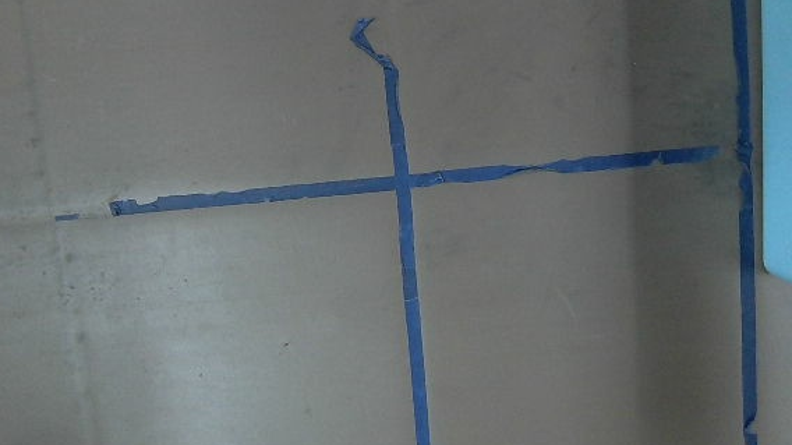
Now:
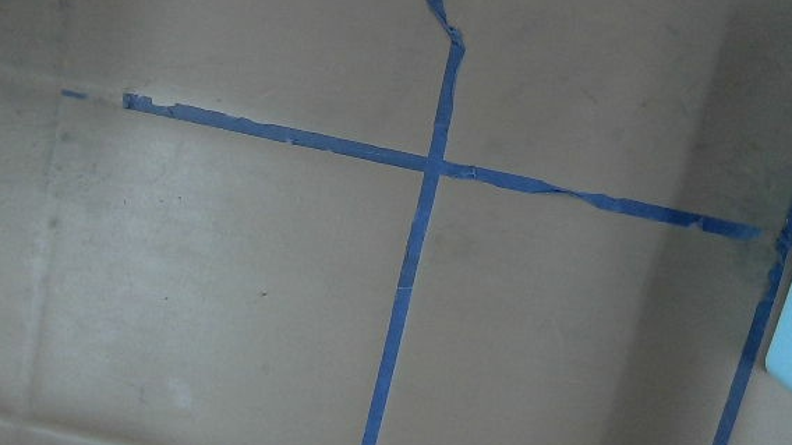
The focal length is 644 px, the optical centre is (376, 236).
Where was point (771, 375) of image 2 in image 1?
[774, 276]
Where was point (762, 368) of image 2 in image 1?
[763, 272]
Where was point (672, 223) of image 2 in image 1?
[635, 166]
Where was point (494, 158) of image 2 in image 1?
[454, 158]
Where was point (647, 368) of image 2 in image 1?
[657, 305]
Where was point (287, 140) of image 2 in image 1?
[265, 199]
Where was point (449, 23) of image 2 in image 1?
[377, 52]
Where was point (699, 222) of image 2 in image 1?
[659, 157]
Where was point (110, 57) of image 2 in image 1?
[89, 175]
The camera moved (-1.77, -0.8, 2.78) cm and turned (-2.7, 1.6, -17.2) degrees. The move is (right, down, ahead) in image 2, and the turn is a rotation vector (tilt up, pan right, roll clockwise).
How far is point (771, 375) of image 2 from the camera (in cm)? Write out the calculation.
Match in image 1: (774, 276)
Lens distortion: small
With the camera's turn undone = (774, 276) rotated by (2.7, -1.6, 17.2) degrees = (723, 356)
Shift in x = 723 − 771 = -48 px
Pixels from centre = 723 − 376 = 347 px
Depth = (focal length × move right − pixels from centre × move ahead) ÷ shift = (644 × (-1.77) − 347 × 2.78) ÷ (-48) = (-1139.88 − 964.66) ÷ (-48) = -2104.54 ÷ (-48) = 43.8 cm
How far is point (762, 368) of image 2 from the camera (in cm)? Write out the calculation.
Match in image 1: (763, 272)
Lens distortion: small
With the camera's turn undone = (763, 272) rotated by (2.7, -1.6, 17.2) degrees = (714, 349)
Shift in x = 714 − 762 = -48 px
Pixels from centre = 714 − 376 = 338 px
Depth = (focal length × move right − pixels from centre × move ahead) ÷ shift = (644 × (-1.77) − 338 × 2.78) ÷ (-48) = (-1139.88 − 939.64) ÷ (-48) = -2079.52 ÷ (-48) = 43.3 cm
